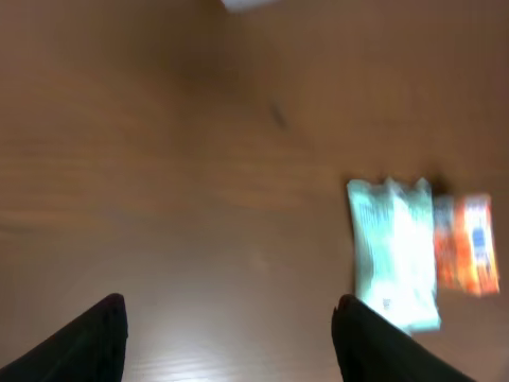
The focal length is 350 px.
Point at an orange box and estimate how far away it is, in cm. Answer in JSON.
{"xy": [463, 232], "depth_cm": 30.1}
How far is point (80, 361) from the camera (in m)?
0.069
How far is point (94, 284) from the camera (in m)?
0.304
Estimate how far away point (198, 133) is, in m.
0.327
